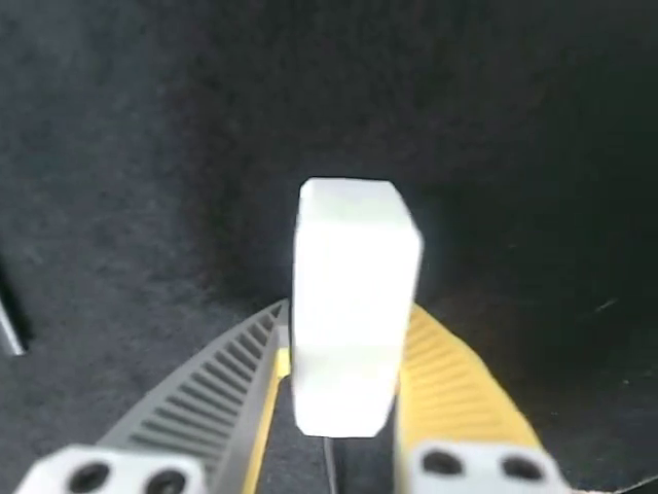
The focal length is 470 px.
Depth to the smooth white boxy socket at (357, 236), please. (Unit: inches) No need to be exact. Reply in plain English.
Looking through the camera, the smooth white boxy socket at (357, 236) is about 3 inches away.
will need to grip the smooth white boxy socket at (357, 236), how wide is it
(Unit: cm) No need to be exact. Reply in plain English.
For the smooth white boxy socket at (357, 236), the width is 2 centimetres.
